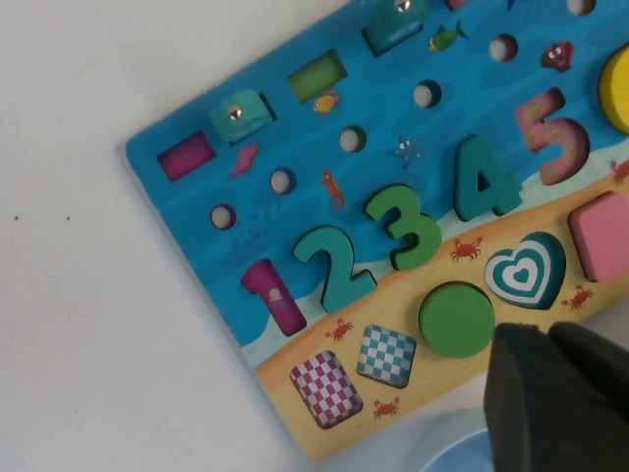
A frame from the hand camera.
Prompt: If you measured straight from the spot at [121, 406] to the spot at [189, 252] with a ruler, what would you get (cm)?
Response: 7.8 cm

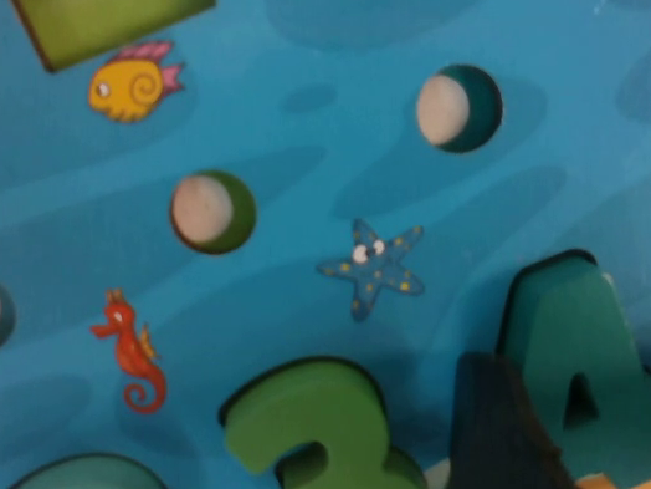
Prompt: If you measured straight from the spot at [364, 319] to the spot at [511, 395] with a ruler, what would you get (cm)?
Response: 2.5 cm

